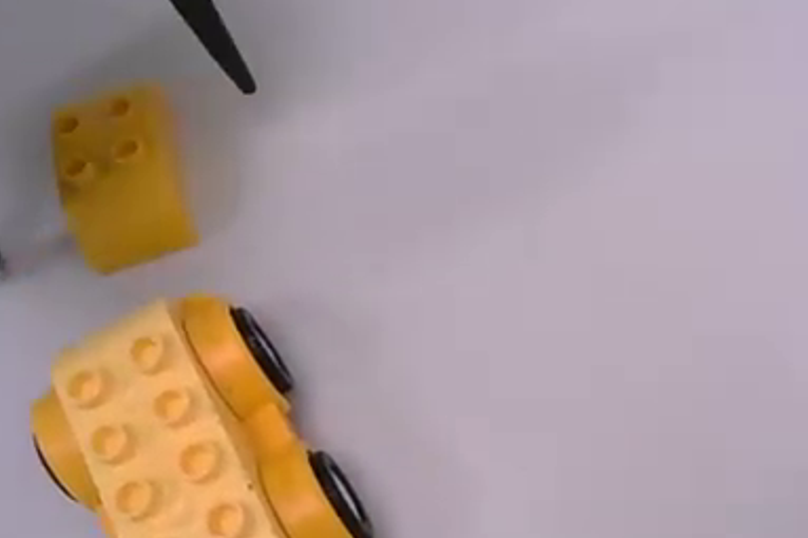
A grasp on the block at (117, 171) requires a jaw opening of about 3.4 cm.
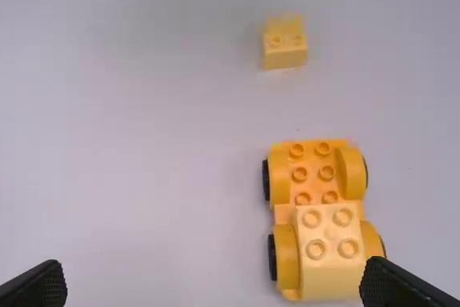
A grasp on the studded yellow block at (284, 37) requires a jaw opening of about 3.3 cm.
